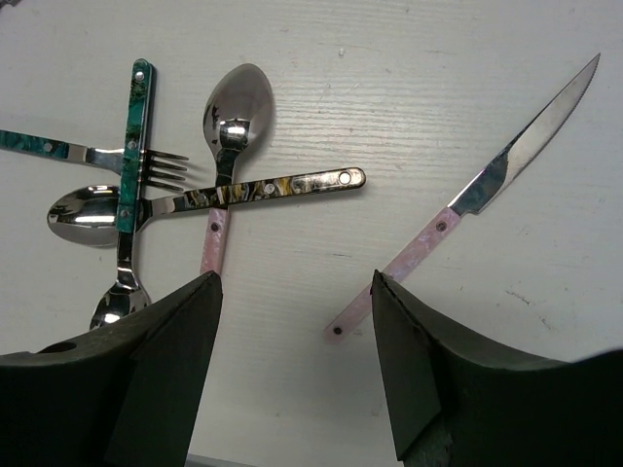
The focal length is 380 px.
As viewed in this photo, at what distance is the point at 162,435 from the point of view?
0.092 meters

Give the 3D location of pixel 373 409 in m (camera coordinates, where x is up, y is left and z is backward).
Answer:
(-0.113, -0.041, -0.253)

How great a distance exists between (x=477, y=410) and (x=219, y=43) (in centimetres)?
26.3

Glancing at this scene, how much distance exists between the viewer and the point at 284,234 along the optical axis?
25.3 cm

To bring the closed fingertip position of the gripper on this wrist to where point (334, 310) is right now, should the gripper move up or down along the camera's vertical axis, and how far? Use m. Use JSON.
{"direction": "down", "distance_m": 0.031}

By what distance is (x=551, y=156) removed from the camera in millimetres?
227

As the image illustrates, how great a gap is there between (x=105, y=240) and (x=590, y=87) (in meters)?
0.320

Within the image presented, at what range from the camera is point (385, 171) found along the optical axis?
241 mm

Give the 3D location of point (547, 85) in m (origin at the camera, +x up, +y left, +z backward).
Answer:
(0.092, -0.141, -0.225)

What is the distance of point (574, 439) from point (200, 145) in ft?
0.834

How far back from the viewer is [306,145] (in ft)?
0.811

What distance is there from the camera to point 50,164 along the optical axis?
0.896ft

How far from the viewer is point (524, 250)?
23.2cm

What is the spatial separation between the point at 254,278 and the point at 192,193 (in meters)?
0.069

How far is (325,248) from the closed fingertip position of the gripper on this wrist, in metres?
0.102

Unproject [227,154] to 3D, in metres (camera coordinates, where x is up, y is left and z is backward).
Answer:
(0.054, 0.053, -0.241)

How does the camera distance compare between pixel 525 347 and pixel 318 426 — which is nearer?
pixel 525 347

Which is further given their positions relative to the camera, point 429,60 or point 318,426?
point 318,426

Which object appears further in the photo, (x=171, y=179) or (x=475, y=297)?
(x=171, y=179)

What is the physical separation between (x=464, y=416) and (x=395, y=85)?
217 mm

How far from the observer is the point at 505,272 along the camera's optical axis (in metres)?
0.235

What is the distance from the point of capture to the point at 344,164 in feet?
0.803

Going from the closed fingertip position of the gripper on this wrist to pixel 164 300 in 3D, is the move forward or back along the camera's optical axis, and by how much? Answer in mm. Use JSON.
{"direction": "back", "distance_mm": 39}

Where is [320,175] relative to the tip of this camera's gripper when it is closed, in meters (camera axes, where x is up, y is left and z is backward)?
(0.054, -0.012, -0.077)

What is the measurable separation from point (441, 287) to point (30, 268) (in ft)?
0.967
